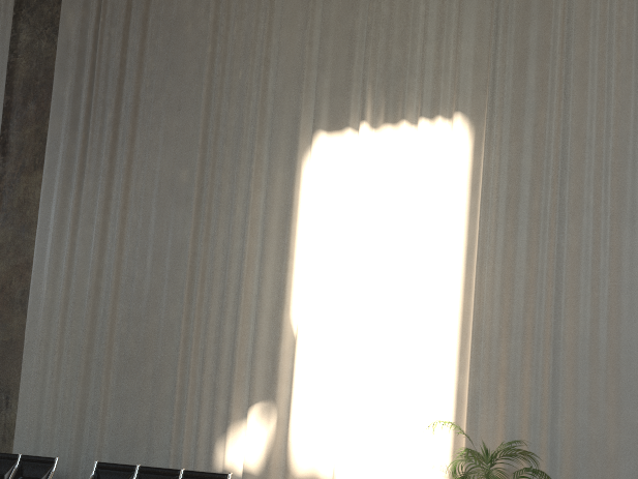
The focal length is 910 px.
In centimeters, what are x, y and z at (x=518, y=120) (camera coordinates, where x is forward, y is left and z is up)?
(866, -185, 109)

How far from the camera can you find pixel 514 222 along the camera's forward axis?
8.40 meters

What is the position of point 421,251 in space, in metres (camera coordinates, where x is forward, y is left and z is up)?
(8.87, -0.99, -0.12)

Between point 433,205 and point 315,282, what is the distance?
4.85 ft

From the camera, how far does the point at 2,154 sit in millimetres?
12895

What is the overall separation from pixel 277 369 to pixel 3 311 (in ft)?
15.4

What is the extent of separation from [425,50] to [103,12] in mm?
4706

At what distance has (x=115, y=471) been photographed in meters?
9.32

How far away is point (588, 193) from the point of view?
811 cm

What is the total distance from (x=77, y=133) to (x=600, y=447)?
771cm

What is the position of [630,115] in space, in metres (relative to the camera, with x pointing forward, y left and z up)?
(8.09, -2.71, 1.07)

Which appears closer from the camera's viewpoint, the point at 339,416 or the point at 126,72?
the point at 339,416

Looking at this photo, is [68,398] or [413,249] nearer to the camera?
[413,249]

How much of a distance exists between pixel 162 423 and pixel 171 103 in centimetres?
374

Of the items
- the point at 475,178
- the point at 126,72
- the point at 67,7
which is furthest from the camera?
the point at 67,7

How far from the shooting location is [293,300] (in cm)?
958

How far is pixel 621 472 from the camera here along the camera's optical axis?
24.1 feet

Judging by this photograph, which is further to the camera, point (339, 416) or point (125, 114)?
point (125, 114)

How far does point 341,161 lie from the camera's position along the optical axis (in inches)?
379

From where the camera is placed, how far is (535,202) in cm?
837

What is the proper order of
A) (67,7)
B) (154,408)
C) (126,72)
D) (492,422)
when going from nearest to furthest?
(492,422) < (154,408) < (126,72) < (67,7)

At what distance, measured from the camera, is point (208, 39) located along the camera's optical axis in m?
11.0

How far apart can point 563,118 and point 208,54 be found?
4391mm
